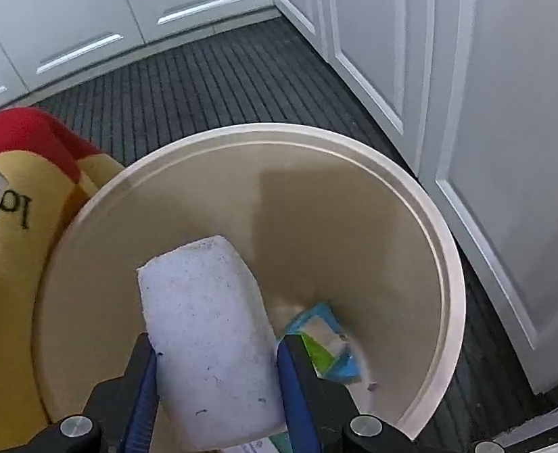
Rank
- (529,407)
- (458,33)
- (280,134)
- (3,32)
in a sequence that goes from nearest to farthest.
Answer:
(280,134)
(458,33)
(529,407)
(3,32)

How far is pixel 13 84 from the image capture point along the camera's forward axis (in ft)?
3.936

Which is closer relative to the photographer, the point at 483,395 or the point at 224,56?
the point at 483,395

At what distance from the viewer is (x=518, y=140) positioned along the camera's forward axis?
1.432 feet

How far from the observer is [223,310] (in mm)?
112

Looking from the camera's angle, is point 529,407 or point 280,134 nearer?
point 280,134

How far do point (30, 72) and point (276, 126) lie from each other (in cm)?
132.0

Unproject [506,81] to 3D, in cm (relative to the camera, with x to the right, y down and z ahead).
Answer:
(27.3, -16.8, 41.6)

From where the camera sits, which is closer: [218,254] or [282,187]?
[218,254]

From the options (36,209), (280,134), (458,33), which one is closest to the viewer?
(36,209)

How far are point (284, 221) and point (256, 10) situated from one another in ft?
3.970

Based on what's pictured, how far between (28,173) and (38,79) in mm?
1293

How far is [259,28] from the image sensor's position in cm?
131.9

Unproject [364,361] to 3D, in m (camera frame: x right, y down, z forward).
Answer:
(0.096, 0.144, 0.429)

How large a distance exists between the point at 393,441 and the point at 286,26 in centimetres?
142.0

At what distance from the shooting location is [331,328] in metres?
0.432

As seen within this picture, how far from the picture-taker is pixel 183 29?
128.4cm

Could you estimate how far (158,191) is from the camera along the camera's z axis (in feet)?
1.035

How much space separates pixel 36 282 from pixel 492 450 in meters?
0.244

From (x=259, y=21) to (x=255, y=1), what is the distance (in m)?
0.087

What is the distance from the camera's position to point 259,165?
321mm

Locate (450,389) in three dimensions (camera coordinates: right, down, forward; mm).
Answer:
(268, 238, 560)

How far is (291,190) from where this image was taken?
1.093 ft
